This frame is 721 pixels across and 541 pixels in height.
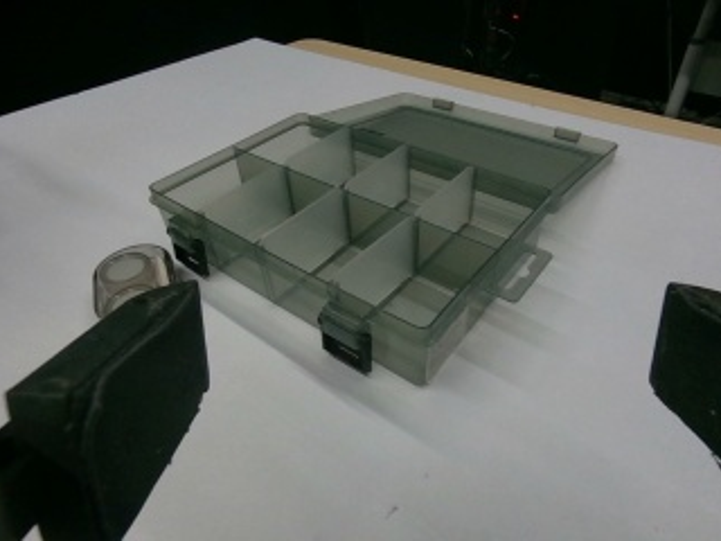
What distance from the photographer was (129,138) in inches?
17.34

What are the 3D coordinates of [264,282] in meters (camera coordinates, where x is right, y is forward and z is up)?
(-0.049, 0.256, -0.006)

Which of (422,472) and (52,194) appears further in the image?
(52,194)

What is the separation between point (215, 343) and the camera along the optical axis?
25.0 centimetres

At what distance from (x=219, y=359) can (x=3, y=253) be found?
0.184 m

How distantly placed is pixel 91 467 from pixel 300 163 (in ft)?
0.895

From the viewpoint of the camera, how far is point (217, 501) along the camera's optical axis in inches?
7.42

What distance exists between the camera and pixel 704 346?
0.235 feet

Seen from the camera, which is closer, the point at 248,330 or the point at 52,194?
the point at 248,330

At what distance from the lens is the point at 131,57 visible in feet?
2.721

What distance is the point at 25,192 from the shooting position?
0.377m

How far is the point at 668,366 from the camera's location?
0.260 feet

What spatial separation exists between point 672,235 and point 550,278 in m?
0.094

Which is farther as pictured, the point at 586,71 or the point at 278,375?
the point at 586,71

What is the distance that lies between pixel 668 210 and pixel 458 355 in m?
0.196

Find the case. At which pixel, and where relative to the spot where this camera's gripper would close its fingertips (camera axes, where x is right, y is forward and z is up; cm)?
(341, 224), offset (-2.5, 17.4, 3.5)

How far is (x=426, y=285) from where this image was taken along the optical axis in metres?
0.272

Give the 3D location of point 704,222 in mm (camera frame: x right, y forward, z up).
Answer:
(224, 306, 32)
